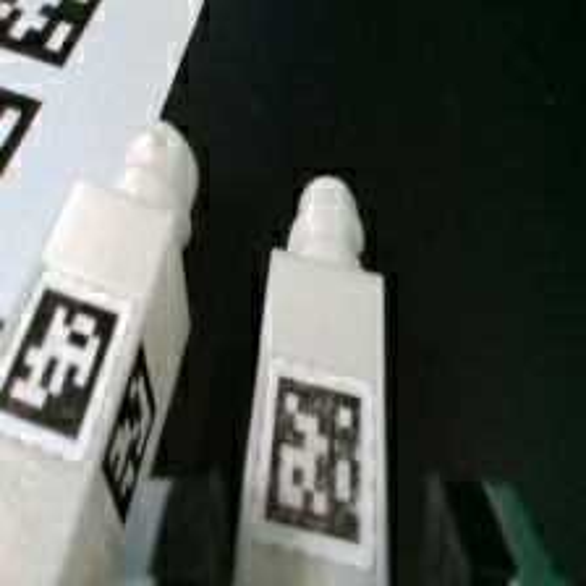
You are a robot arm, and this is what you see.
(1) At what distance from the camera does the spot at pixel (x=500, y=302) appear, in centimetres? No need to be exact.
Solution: 15 cm
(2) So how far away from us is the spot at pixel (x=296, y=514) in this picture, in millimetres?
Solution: 68 mm
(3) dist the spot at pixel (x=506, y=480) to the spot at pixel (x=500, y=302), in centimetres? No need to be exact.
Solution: 4 cm
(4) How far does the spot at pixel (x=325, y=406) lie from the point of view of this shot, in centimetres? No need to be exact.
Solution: 8 cm
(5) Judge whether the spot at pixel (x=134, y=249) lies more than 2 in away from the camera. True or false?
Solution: True
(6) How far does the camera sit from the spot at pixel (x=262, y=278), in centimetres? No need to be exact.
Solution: 14 cm
